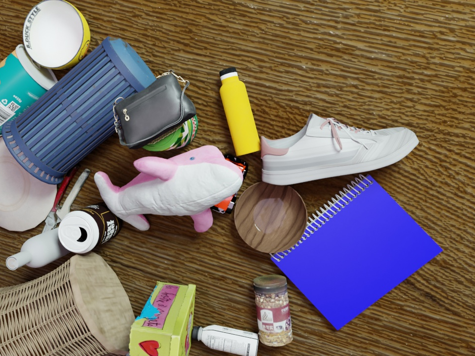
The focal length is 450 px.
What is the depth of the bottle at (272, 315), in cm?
76.5
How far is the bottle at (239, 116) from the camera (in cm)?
75.7
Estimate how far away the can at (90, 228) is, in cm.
79.3
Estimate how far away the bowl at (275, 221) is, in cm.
75.9
